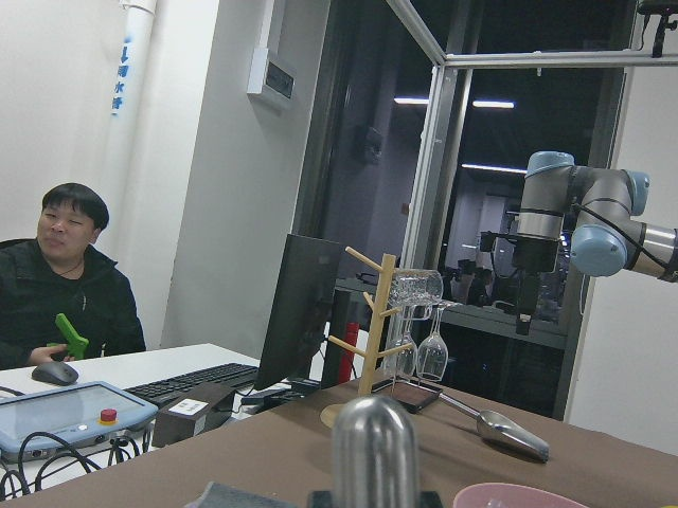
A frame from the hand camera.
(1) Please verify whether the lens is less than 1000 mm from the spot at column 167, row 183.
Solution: no
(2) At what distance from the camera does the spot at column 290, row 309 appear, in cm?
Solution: 104.4 cm
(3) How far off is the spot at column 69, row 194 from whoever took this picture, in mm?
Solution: 1433 mm
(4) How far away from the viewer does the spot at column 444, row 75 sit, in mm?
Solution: 1465 mm
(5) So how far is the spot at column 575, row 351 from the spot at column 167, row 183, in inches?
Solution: 83.6 in
